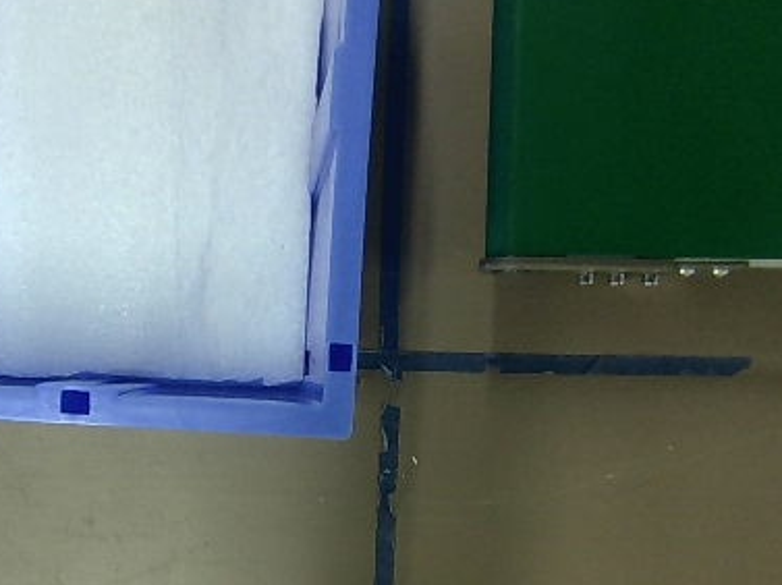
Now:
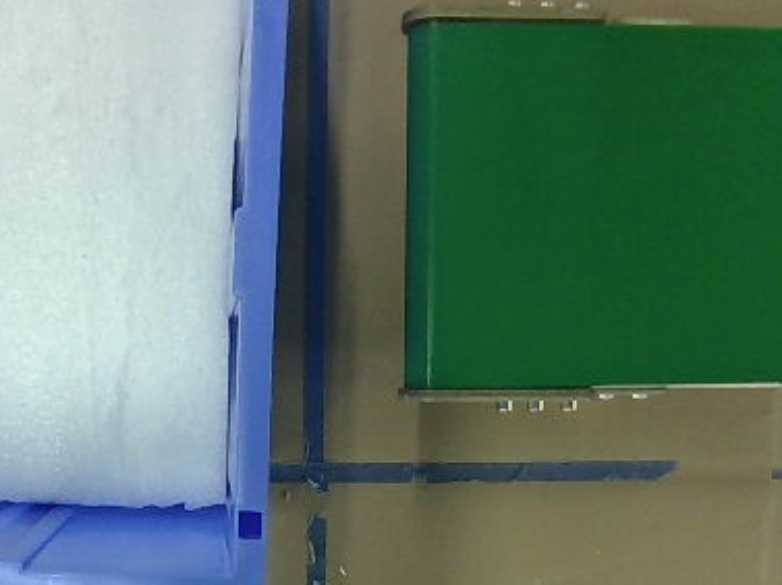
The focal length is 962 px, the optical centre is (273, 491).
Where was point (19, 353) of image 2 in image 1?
[107, 226]
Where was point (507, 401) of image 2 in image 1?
[588, 272]
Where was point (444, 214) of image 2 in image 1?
[529, 82]
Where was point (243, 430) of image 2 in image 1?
[334, 264]
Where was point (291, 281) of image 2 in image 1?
[370, 168]
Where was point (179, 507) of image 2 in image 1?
[257, 382]
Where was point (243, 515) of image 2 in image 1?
[334, 348]
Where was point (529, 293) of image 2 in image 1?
[612, 162]
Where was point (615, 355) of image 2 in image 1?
[696, 226]
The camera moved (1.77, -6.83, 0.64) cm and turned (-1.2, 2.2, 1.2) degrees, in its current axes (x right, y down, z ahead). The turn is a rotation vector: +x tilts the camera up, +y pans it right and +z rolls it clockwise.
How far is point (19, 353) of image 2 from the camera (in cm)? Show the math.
Same point in image 1: (107, 226)
Lens distortion: small
Corrected for the turn = (107, 226) rotated by (1.2, -2.2, -1.2) degrees = (62, 206)
Shift in y = 206 - 353 = -147 px
Pixels from centre = 206 - 491 = -285 px
Depth = (focal length × move down - pixels from centre × move ahead) / shift = (962 × (-6.83) - (-285) × 0.64) / (-147) = (-6570.46 - (-182.4)) / (-147) = -6388.06 / (-147) = 43.5 cm
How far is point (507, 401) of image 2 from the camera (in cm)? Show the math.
Same point in image 1: (588, 272)
Lens distortion: small
Corrected for the turn = (588, 272) rotated by (1.2, -2.2, -1.2) degrees = (544, 247)
Shift in y = 247 - 401 = -154 px
Pixels from centre = 247 - 491 = -244 px
Depth = (focal length × move down - pixels from centre × move ahead) / shift = (962 × (-6.83) - (-244) × 0.64) / (-154) = (-6570.46 - (-156.16)) / (-154) = -6414.3 / (-154) = 41.7 cm
